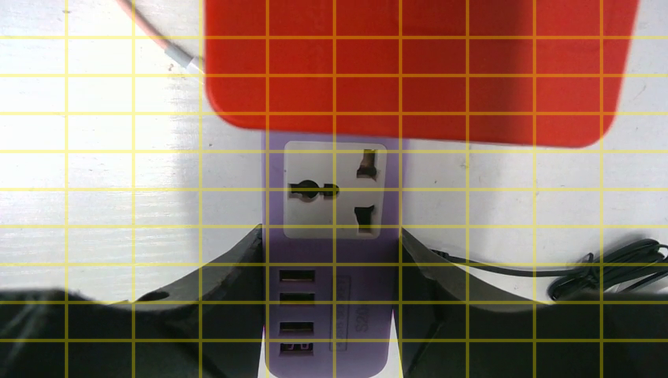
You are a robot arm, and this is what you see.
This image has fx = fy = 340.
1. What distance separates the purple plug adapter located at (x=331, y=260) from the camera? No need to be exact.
The camera is 12 cm from the purple plug adapter located at (x=331, y=260).
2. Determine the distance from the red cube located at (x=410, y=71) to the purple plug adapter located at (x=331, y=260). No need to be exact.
About 7 cm, straight-line.
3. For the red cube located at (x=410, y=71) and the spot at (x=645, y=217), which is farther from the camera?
The spot at (x=645, y=217), by depth.
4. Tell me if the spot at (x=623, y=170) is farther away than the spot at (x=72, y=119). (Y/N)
Y
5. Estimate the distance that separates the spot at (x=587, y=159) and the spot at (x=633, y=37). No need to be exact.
That's roughly 6 cm.
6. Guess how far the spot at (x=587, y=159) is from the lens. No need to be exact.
Close to 17 cm.
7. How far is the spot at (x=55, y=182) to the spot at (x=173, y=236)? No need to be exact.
It comes to 5 cm.
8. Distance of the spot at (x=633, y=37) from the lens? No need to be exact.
Looks like 15 cm.
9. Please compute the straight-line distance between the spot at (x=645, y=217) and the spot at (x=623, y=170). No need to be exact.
approx 4 cm
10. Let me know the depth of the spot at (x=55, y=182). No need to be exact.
Somewhere near 13 cm.
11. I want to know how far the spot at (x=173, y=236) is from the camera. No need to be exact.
The camera is 15 cm from the spot at (x=173, y=236).
